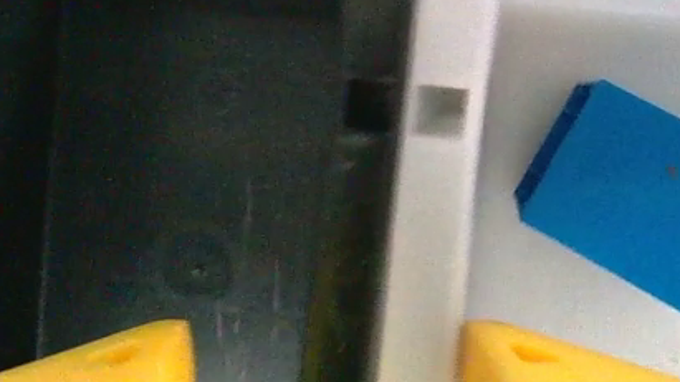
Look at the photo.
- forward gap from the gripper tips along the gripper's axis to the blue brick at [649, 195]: 3.3 centimetres
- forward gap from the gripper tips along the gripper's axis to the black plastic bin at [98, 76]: 10.2 centimetres
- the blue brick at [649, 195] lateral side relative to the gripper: Right
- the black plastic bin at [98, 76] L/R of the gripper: Left
